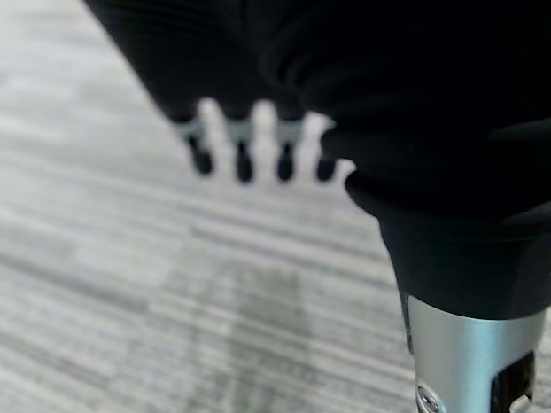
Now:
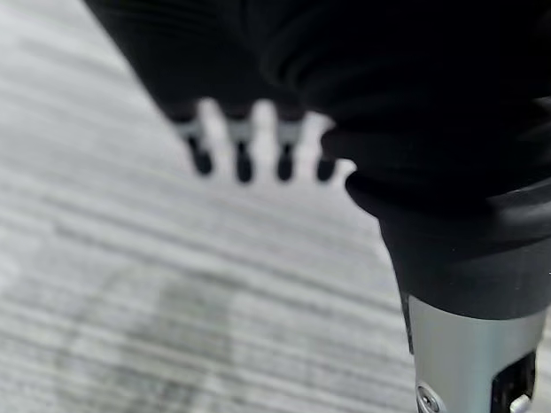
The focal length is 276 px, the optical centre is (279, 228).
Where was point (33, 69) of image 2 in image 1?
hidden
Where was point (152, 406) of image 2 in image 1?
[289, 386]
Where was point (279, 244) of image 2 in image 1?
hidden
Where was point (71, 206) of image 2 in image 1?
[200, 211]
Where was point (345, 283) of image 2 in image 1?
hidden
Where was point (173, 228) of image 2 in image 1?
[284, 223]
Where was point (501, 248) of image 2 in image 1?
on the gripper
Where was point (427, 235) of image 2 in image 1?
on the gripper
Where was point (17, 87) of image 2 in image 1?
[145, 117]
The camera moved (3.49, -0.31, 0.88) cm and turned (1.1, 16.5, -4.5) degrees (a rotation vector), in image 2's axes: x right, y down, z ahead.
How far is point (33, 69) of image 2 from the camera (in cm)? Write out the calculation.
Match in image 1: hidden, so can't triangulate
Depth by eye ≈ 45.4 cm
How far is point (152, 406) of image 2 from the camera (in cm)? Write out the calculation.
Match in image 1: (289, 386)
Lens distortion: small
Corrected for the turn = (289, 386) rotated by (-1.1, -16.5, 4.5) degrees = (194, 397)
Parallax in x = 194 - 152 = 42 px
Pixels from centre = 194 - 279 = -85 px
Depth = (focal length × move right - pixels from centre × move ahead) / parallax = (276 × 3.49 - (-85) × 0.88) / 42 = (963.24 - (-74.8)) / 42 = 1038.04 / 42 = 24.7 cm
